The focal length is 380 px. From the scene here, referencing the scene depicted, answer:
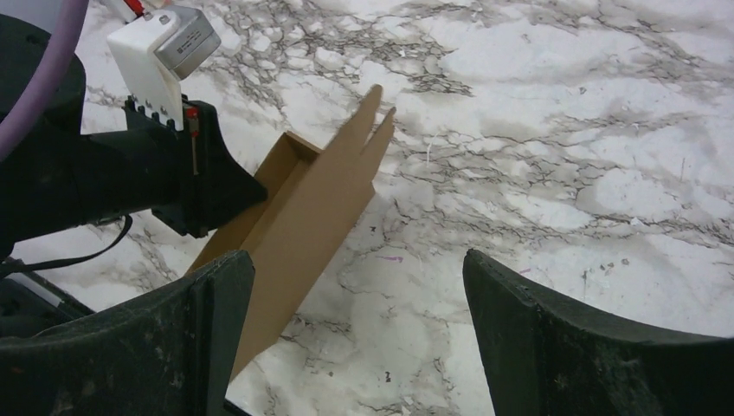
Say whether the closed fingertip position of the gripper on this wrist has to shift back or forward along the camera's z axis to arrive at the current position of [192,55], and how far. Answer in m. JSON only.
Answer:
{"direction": "forward", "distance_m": 0.081}

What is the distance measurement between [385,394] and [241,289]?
9.78 inches

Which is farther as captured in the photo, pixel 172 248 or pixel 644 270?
pixel 172 248

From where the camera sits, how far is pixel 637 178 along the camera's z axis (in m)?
0.33

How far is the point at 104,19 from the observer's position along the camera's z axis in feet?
1.66

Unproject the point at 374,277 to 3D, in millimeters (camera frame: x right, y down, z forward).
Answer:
(5, 64, 360)

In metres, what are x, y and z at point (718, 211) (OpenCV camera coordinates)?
(0.298, 0.001, 0.317)

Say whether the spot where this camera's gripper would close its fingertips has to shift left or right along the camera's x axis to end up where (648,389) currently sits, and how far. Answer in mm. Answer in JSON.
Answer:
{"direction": "right", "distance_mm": 45}

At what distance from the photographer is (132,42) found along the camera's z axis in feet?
0.72

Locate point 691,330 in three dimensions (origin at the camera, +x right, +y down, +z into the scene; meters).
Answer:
(0.261, 0.098, 0.302)

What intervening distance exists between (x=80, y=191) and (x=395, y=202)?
24.9cm

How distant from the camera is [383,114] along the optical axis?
39.6cm

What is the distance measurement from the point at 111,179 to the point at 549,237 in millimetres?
341

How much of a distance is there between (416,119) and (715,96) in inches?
10.62

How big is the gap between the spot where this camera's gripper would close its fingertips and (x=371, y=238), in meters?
0.22

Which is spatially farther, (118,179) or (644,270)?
(644,270)

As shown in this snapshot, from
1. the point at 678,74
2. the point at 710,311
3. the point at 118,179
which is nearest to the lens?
the point at 118,179

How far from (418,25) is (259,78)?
19.0 cm

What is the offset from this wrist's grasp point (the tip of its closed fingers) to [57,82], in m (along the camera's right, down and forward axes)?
(-0.131, -0.075, 0.014)

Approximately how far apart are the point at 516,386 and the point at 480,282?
36mm

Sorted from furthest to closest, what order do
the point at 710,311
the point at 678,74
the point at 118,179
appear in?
1. the point at 678,74
2. the point at 710,311
3. the point at 118,179

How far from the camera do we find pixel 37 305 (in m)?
0.42

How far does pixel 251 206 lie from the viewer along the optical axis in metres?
0.35

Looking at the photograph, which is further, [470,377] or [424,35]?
[424,35]

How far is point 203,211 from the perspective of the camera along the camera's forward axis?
283 mm

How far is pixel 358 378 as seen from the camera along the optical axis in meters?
0.34

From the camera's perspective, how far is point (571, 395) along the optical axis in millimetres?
69
